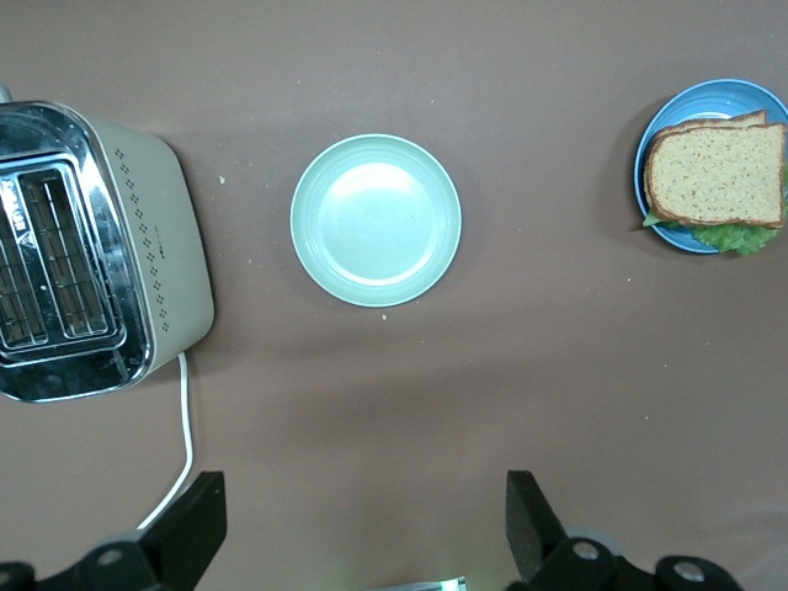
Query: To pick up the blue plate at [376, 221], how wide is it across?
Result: 7.8 inches.
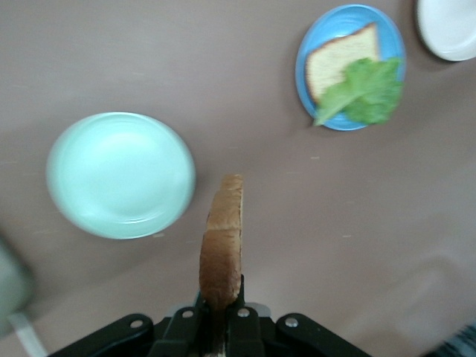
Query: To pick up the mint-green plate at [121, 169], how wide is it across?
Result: 8.7 inches.
